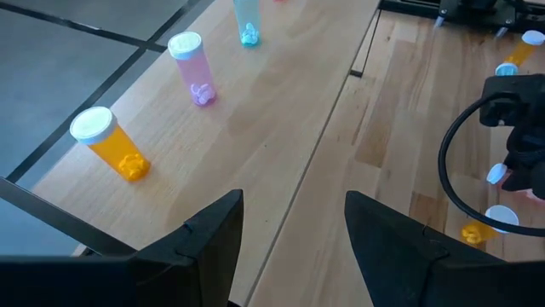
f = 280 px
### Which sits closer to the camera, point (209,18) or point (134,234), in this frame? Tell me briefly.
That would be point (134,234).

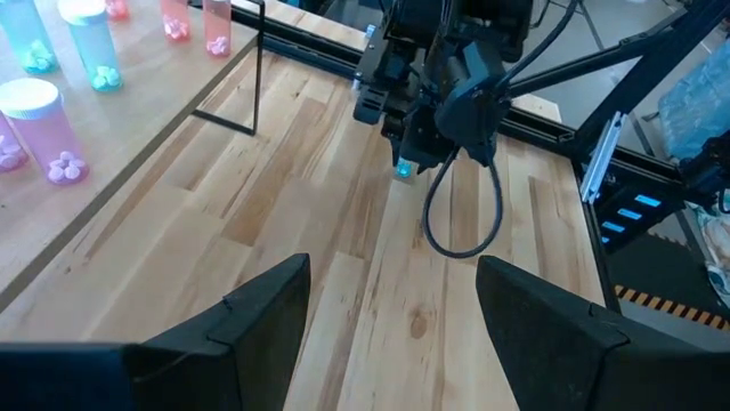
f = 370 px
### Which sits closer to the camera, point (211,354) or point (680,274), in this frame? Tell me briefly.
That would be point (211,354).

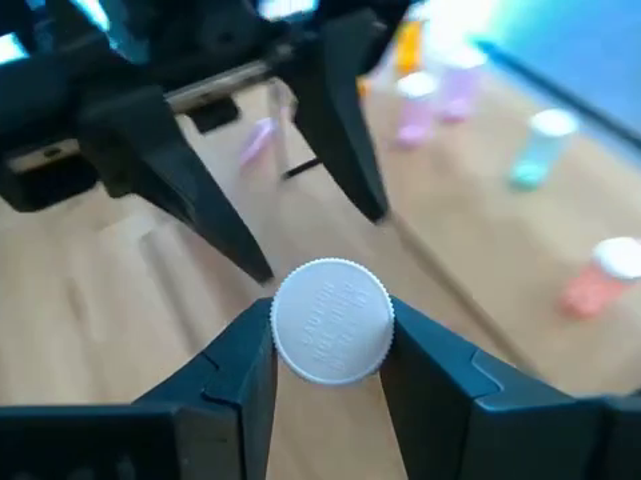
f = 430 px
### Which sits closer to the camera, point (130,31) or point (497,251), in this frame? Tell me briefly.
That would be point (130,31).

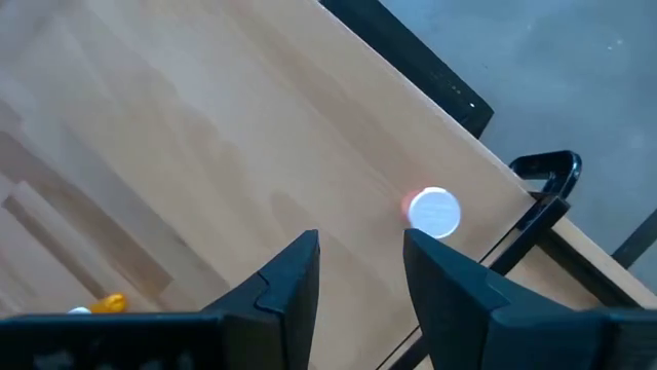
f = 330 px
### Which sits closer to the camera, point (555,95) or point (186,104), in this frame? Tell me briefly.
That would be point (186,104).

